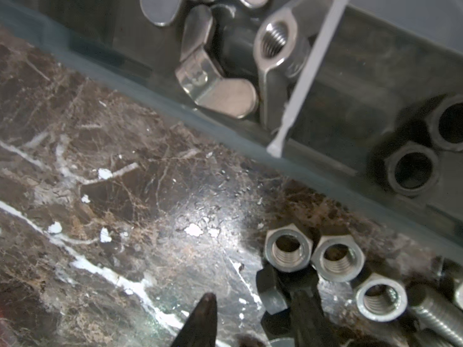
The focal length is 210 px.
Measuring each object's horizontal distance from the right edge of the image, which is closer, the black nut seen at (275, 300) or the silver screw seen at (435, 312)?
The silver screw.

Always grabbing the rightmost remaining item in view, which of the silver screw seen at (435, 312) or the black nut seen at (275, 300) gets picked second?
The black nut.

